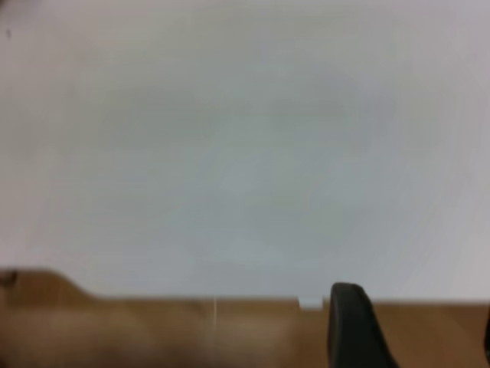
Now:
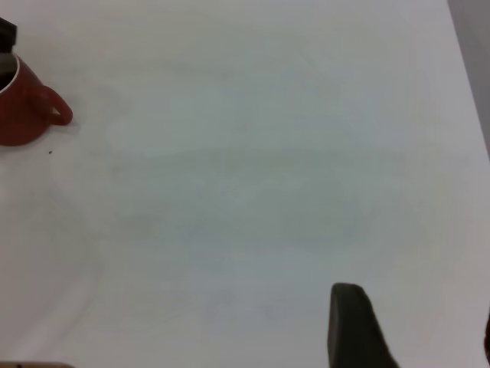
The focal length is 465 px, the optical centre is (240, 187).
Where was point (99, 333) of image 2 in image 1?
[90, 238]
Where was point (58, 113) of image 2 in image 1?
out of view
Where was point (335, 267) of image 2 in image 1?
[334, 171]
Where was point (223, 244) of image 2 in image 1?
[216, 145]
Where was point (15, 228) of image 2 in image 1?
out of view
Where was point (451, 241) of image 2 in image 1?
[458, 142]
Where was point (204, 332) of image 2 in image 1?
[197, 236]
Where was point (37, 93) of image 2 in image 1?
out of view
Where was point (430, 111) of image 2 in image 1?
out of view
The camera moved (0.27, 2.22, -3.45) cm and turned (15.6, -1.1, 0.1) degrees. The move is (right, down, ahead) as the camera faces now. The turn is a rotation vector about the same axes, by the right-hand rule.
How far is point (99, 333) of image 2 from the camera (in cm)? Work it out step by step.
In image 1: (90, 238)
Lens distortion: small
Without the rotation = (90, 238) rotated by (-15.6, 1.1, -0.1) degrees = (90, 373)
Disparity in y = 373 - 333 = 40 px
Pixels from centre = 373 - 187 = 186 px
Depth = (focal length * move down - pixels from centre * move ahead) / disparity = (465 * 2.22 - 186 * (-3.45)) / 40 = (1032.3 - (-641.7)) / 40 = 1674 / 40 = 41.9 cm
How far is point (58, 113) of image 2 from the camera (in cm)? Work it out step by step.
In image 1: out of view, so can't triangulate
Estimated depth ~ 50.5 cm
